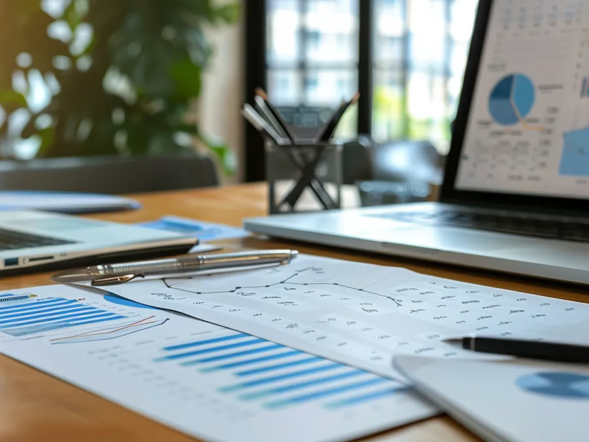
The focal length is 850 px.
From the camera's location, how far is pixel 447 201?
103cm

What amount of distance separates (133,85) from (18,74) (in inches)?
17.7

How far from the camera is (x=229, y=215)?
1.15 metres

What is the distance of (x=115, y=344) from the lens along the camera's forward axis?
0.45 meters

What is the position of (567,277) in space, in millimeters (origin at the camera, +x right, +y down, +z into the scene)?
(191, 39, 600)

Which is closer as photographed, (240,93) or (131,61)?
(131,61)

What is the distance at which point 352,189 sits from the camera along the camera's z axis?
1.58 metres

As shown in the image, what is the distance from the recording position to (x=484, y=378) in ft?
1.23

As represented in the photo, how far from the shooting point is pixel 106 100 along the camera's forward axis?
348 centimetres

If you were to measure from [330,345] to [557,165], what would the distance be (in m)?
0.57

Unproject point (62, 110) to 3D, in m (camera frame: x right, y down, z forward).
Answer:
(-0.95, -0.45, 3.43)

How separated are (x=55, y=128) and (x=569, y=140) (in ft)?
9.32

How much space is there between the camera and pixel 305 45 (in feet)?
16.3

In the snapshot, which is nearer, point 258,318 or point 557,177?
point 258,318

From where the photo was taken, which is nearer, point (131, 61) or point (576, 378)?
point (576, 378)

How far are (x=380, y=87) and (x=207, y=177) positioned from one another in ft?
9.59

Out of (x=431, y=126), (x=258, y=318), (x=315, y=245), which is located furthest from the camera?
(x=431, y=126)

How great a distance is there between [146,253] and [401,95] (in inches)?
162

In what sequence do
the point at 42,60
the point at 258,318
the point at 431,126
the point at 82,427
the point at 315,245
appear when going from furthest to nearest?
the point at 431,126, the point at 42,60, the point at 315,245, the point at 258,318, the point at 82,427

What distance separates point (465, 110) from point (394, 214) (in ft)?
0.59

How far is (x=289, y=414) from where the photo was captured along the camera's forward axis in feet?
1.12

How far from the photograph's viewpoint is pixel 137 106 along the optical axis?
3.60 metres

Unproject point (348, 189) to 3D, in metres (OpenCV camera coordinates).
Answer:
(0.10, -0.06, 1.55)
